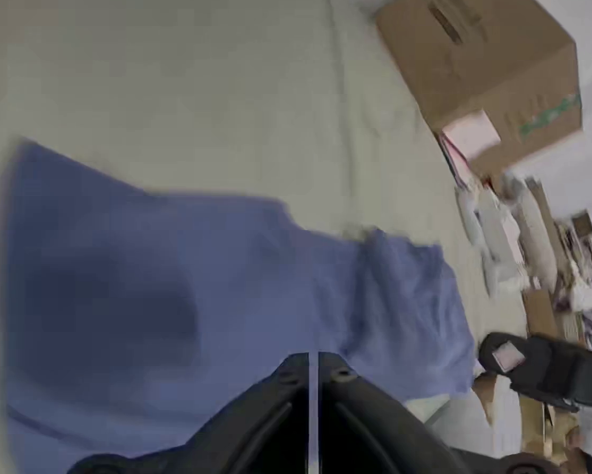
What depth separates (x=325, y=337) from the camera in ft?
0.75

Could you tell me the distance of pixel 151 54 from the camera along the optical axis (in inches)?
8.36

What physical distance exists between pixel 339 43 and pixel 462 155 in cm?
59.6

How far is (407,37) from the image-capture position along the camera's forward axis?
32.26 inches

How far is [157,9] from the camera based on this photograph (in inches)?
9.12

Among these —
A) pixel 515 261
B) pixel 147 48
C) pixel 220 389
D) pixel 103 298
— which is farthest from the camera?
pixel 515 261

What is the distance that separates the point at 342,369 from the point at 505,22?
979mm

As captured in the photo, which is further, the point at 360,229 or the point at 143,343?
the point at 360,229

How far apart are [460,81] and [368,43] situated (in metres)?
0.27

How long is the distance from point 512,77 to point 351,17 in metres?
0.47

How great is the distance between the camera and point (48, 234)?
0.420ft

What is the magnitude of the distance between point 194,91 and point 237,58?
0.09 m

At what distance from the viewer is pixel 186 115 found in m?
0.22

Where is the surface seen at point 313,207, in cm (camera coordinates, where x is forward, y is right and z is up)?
(28.0, 1.6, 2.7)

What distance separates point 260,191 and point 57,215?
0.15m

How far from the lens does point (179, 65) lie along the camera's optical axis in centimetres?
23.0

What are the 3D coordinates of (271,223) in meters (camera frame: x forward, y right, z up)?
(0.234, -0.019, 0.010)

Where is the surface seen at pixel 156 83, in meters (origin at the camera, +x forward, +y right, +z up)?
(0.208, -0.114, 0.123)

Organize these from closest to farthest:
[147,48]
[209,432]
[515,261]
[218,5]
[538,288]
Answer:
[209,432]
[147,48]
[218,5]
[515,261]
[538,288]

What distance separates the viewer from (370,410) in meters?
0.07

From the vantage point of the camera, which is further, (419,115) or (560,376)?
(419,115)

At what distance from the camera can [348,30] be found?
61.0 cm

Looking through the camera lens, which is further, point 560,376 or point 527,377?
point 527,377
